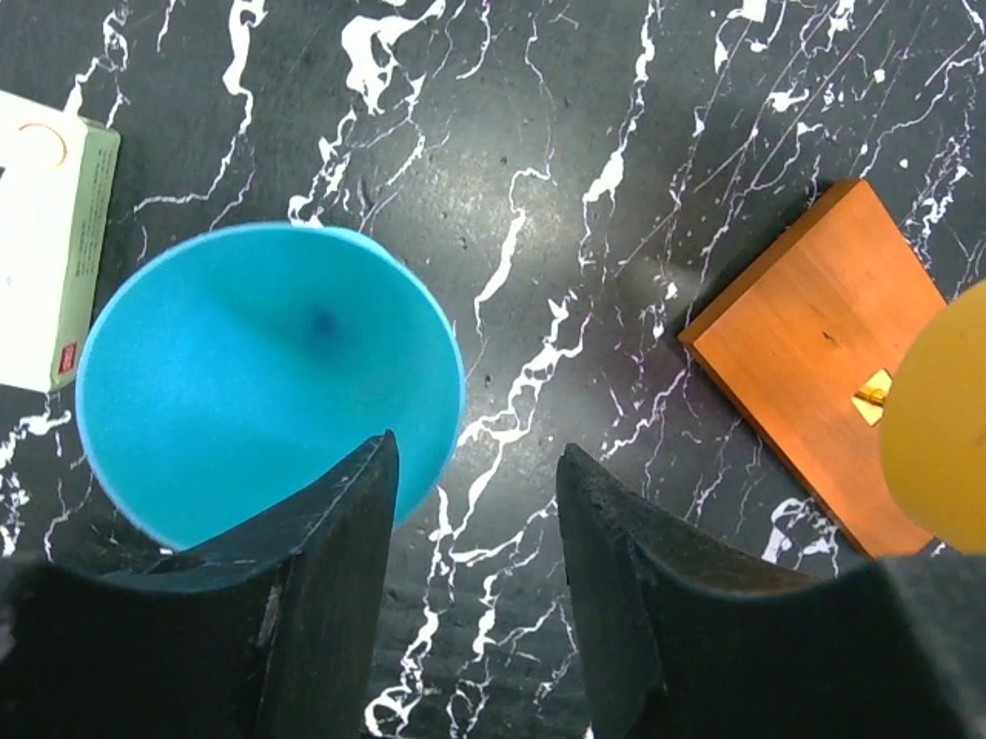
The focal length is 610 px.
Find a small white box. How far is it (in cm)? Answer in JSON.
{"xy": [39, 231], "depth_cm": 23.2}
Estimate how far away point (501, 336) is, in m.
0.309
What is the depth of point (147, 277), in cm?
12.5
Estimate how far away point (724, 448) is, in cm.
34.8
